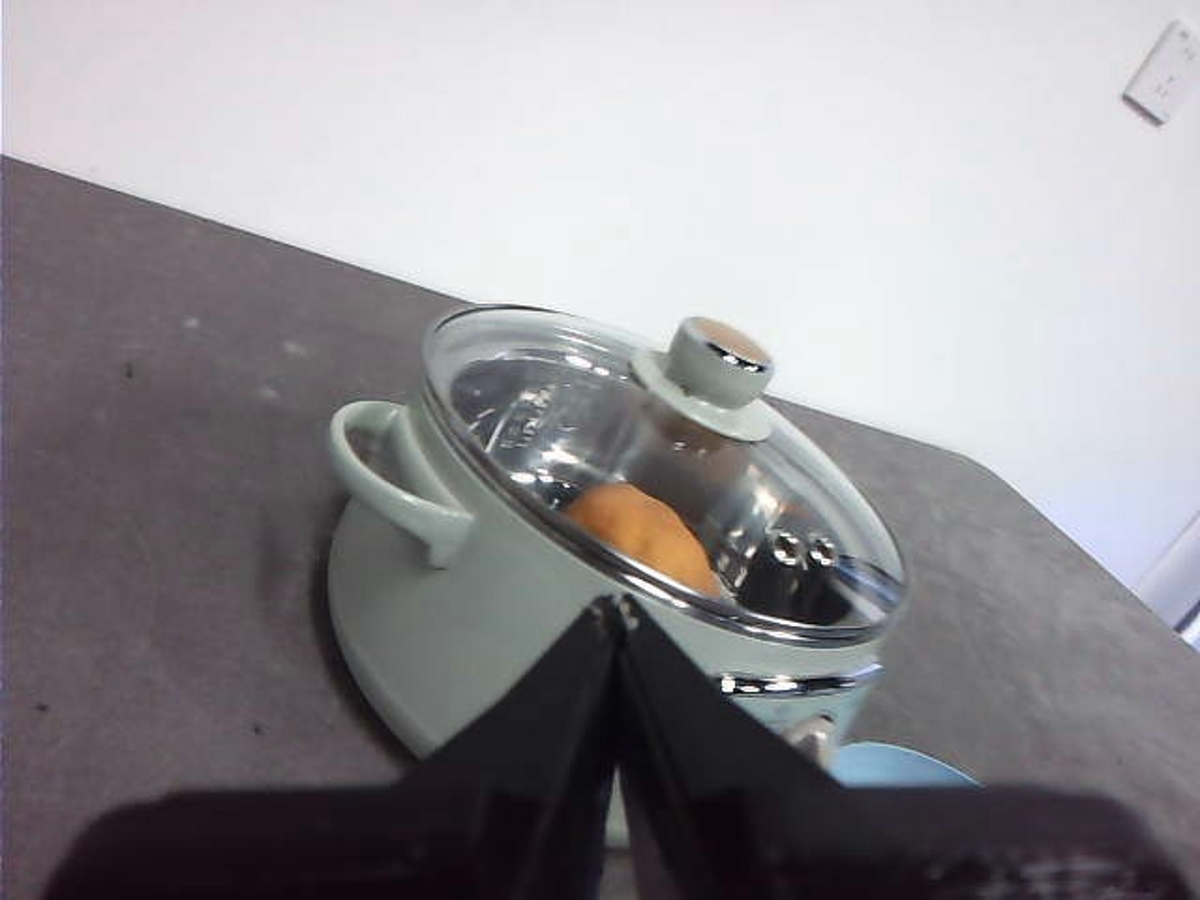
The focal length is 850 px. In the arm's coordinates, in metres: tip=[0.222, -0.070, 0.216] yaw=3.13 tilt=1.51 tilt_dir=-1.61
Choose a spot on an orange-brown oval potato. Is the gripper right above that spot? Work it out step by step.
Orange-brown oval potato: pixel (619, 514)
Where the gripper would land: below the image
Error right in the image: about 0.048 m
Error up in the image: about 0.234 m
Image right, in the arm's axes = (cos(yaw), sin(yaw)) = (cos(3.13), sin(3.13)) = (-1.000, 0.012)
Image up, in the arm's axes = (-sin(yaw), cos(yaw)) = (-0.012, -1.000)
Move = error right * image right + error up * image up = 0.048 * (-1.000, 0.012) + 0.234 * (-0.012, -1.000) = (-0.051, -0.233) m
New position = tip + move = (0.222, -0.070) + (-0.051, -0.233) = (0.171, -0.303) m
Length of the move = sqrt((-0.051)^2 + (-0.233)^2) = 0.239 m
Lined up (within 0.02 m)? 0.239 >= 0.02, so no
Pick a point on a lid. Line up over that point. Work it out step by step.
Lid: pixel (790, 539)
Where the gripper would land: below the image
Error right in the image: about 0.147 m
Error up in the image: about 0.279 m
Image right, in the arm's axes = (cos(yaw), sin(yaw)) = (cos(3.13), sin(3.13)) = (-1.000, 0.012)
Image up, in the arm's axes = (-sin(yaw), cos(yaw)) = (-0.012, -1.000)
Move = error right * image right + error up * image up = 0.147 * (-1.000, 0.012) + 0.279 * (-0.012, -1.000) = (-0.150, -0.277) m
New position = tip + move = (0.222, -0.070) + (-0.150, -0.277) = (0.072, -0.347) m
Length of the move = sqrt((-0.150)^2 + (-0.277)^2) = 0.315 m
Lined up to begin with (within 0.02 m)? 0.315 >= 0.02, so no
